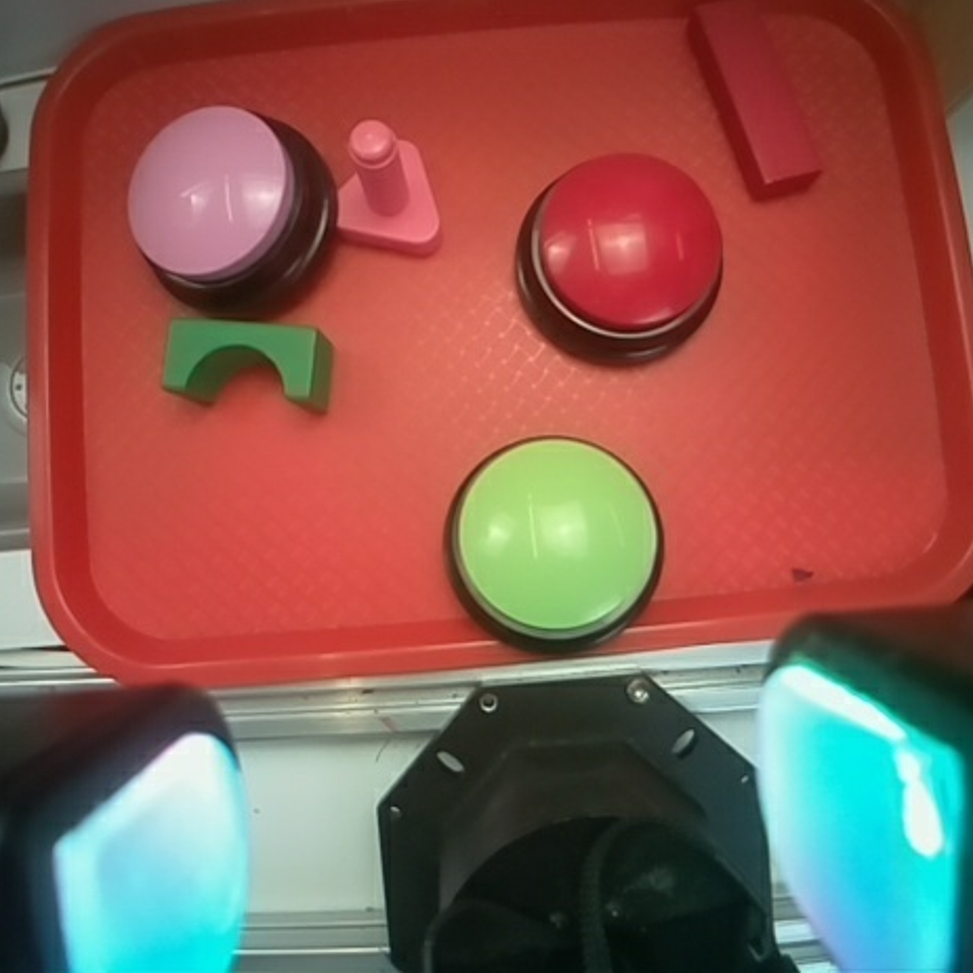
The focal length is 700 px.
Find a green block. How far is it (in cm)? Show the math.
Position in the image: (209, 352)
Edges: (166, 358), (329, 370)
Span in pixels = √((329 - 166)² + (370 - 358)²) = 163 px
True span ≈ 6.3 cm
Depth = focal length × true span / span in pixels = 700 × 6.3 / 163 = 27.1 cm
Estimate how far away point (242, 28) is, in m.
0.298
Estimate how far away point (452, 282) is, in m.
0.301
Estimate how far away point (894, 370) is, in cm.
30.2
